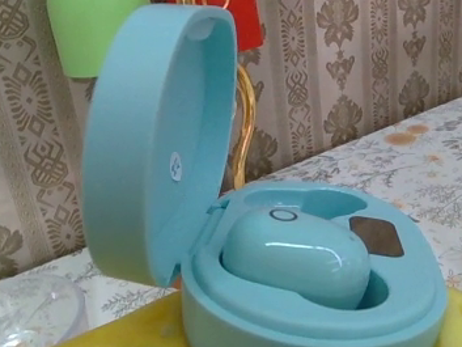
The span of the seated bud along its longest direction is 2cm.
